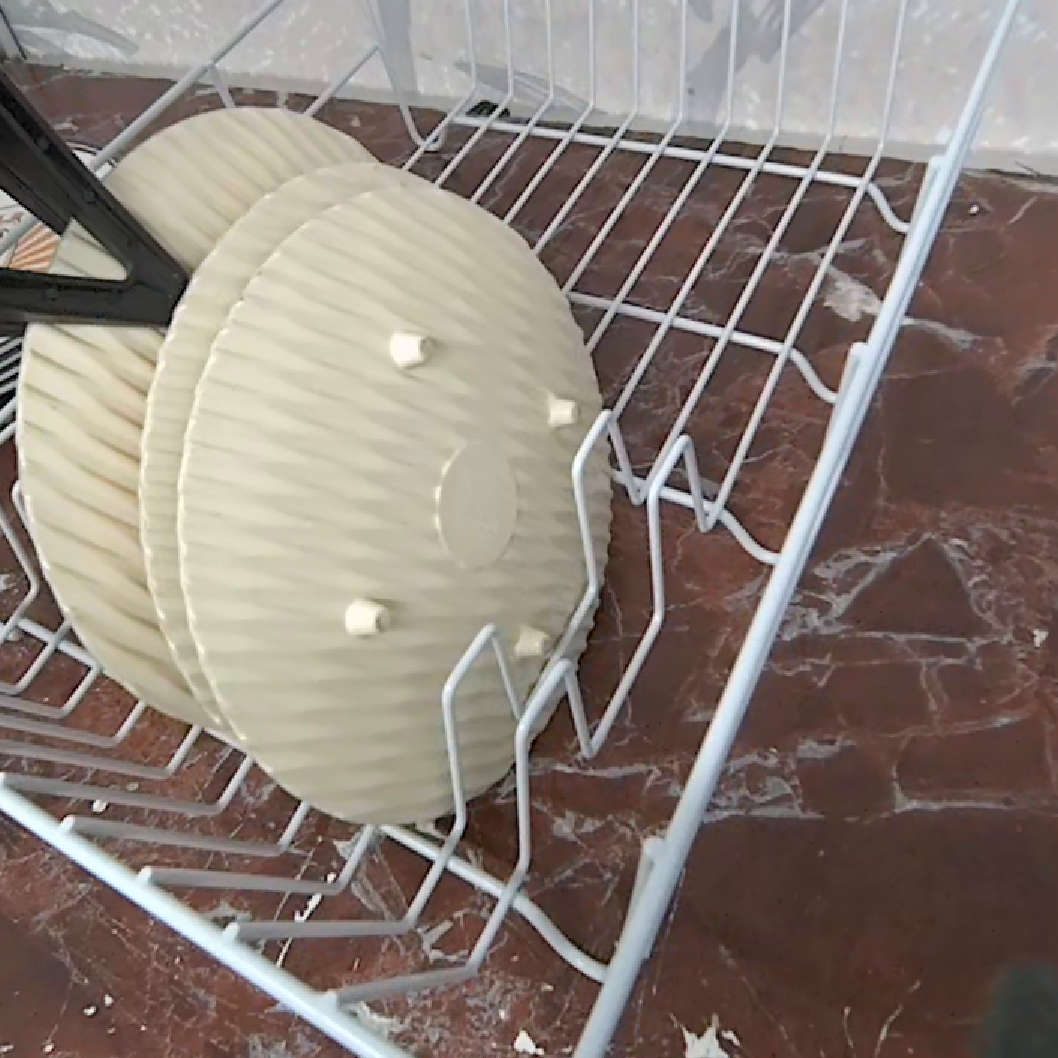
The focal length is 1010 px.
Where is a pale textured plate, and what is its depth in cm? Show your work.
Position in the image: (376, 478)
Edges: (238, 735), (529, 250)
Size in pixels = √((529 - 238)² + (735 - 250)²) = 566 px
Physical size ≈ 16.8 cm
Distance = focal length · physical size / size in pixels = 1010 · 16.8 / 566 = 30.0 cm
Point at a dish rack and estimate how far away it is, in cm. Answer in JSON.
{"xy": [697, 86], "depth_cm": 58.1}
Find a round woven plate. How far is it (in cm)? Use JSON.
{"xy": [307, 198], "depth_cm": 29.3}
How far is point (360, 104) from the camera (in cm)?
65.4
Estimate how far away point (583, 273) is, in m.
0.504
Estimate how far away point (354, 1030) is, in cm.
19.9
